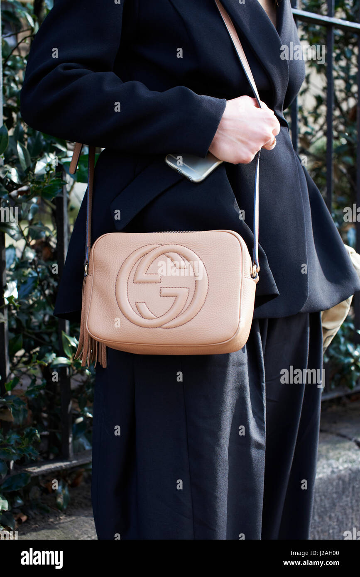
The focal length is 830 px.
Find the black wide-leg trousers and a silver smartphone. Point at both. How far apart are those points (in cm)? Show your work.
Black wide-leg trousers: pixel (211, 438), depth ~ 108.0 cm
Silver smartphone: pixel (193, 165), depth ~ 107.5 cm
Gap in the image plane ~ 35.7 cm
Depth gap = 108.0 - 107.5 = 0.5 cm
Straight-line distance = sqrt(gap in the image plane**2 + depth gap**2) = sqrt(35.7**2 + 0.5**2) = 35.7 cm
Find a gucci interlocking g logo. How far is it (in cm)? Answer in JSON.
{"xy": [163, 285], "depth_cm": 102.7}
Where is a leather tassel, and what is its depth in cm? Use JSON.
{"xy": [89, 343], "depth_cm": 112.6}
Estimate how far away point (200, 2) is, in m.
1.097
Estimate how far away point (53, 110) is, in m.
1.069
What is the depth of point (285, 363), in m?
1.222
